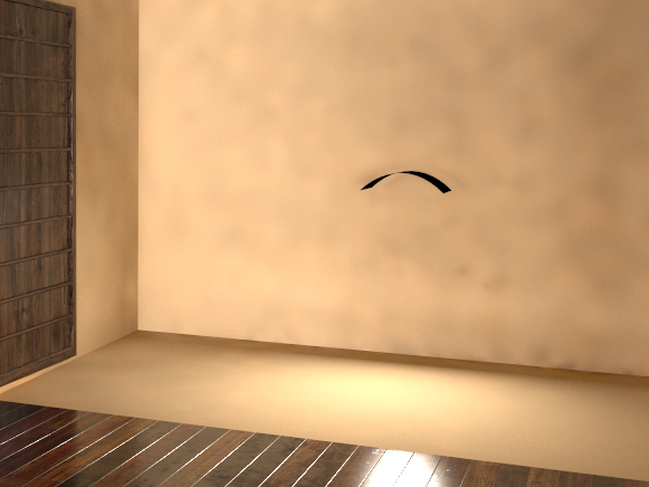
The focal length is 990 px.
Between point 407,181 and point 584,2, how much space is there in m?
1.41

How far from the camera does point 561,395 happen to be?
527 centimetres

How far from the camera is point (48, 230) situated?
5.37 metres

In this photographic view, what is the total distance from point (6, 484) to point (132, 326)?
283cm

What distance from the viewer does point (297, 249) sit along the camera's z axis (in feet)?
20.3

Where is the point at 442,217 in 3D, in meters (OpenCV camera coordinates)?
(0.70, -0.16, 5.91)

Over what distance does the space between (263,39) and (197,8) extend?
491 millimetres

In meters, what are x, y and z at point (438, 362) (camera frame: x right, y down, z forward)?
(0.66, 0.70, 5.89)

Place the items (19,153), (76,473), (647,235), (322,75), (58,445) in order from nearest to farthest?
(76,473), (58,445), (19,153), (647,235), (322,75)

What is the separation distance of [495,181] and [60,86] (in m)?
2.54

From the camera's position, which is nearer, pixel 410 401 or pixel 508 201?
pixel 410 401

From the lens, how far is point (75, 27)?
5.48 metres

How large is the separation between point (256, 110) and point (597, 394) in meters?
2.60

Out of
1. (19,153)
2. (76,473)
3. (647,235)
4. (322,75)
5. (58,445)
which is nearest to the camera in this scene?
(76,473)

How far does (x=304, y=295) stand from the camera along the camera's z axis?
20.3 feet

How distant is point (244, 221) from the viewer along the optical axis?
626cm

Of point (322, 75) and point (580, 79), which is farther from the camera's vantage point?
point (322, 75)

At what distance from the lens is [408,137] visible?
5.92m

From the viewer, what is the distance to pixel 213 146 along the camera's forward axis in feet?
20.5

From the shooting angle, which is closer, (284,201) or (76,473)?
(76,473)

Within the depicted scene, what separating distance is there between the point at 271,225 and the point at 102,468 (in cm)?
261

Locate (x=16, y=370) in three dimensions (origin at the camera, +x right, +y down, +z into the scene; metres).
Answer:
(-1.61, 0.66, 5.11)

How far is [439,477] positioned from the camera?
391 cm
